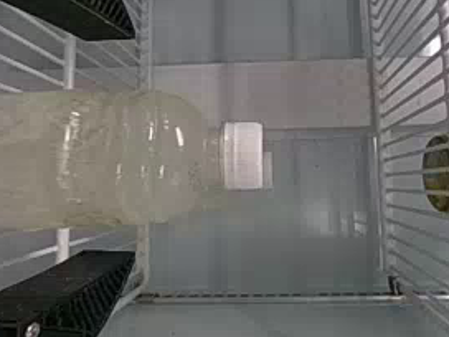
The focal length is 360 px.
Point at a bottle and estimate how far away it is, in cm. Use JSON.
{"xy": [89, 159], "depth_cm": 13.8}
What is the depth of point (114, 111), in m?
0.14
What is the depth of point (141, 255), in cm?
41.2
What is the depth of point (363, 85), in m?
0.43
